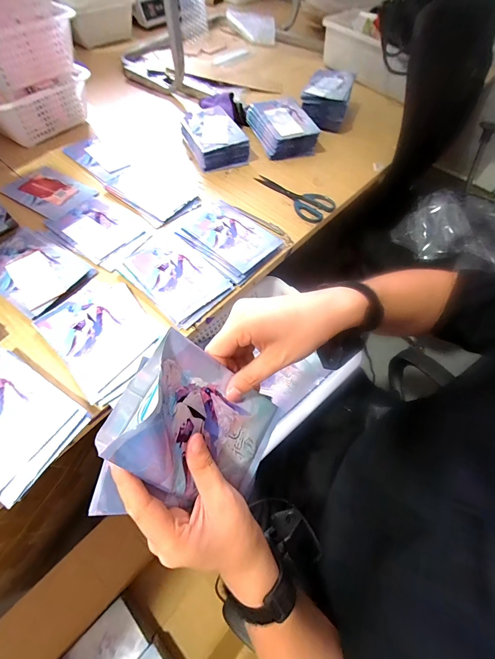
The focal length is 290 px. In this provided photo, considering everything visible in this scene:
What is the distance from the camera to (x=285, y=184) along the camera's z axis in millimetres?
694

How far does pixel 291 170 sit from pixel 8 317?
2.203ft

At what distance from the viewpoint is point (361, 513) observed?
0.38 metres

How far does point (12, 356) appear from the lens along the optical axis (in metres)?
0.43

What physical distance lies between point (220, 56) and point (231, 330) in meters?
1.40

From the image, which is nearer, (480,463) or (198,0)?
(480,463)

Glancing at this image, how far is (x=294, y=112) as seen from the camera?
757 millimetres

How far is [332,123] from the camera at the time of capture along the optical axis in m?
0.81

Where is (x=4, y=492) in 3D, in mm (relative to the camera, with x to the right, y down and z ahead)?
(-284, 191, 343)

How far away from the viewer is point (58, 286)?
1.640ft

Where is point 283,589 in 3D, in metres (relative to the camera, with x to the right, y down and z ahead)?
(0.035, 0.253, 0.284)

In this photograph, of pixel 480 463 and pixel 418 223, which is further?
pixel 418 223

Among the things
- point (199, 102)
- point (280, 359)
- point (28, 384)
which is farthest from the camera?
point (199, 102)

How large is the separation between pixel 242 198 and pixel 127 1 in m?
1.00

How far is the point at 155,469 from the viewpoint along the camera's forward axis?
230 millimetres

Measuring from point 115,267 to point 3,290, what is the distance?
0.18 meters

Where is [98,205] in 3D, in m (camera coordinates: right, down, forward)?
(-0.317, -0.264, 0.623)

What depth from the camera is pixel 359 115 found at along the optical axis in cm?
91.9

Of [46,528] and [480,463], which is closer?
[480,463]

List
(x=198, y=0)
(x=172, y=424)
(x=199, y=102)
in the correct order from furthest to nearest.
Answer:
(x=198, y=0) > (x=199, y=102) > (x=172, y=424)

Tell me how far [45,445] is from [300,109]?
2.986 ft

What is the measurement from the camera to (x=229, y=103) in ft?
2.49

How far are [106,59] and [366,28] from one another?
82.8cm
